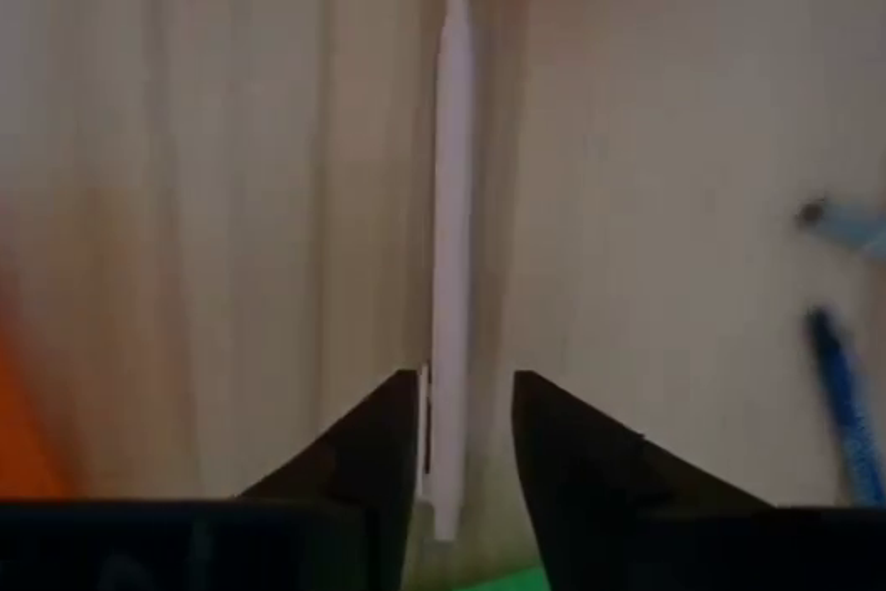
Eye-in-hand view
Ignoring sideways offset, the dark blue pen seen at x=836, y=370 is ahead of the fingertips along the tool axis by 4 cm.
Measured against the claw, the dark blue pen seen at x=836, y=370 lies right.
